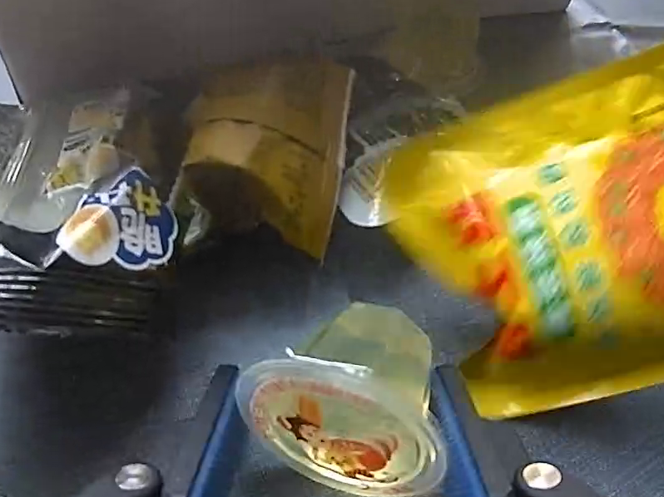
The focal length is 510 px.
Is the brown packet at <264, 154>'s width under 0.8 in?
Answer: No
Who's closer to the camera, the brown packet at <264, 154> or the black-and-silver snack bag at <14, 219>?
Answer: The black-and-silver snack bag, I think.
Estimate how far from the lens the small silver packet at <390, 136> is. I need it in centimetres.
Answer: About 15.9 cm from the camera.
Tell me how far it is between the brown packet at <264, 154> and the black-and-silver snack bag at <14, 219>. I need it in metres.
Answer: That's roughly 0.067 m.
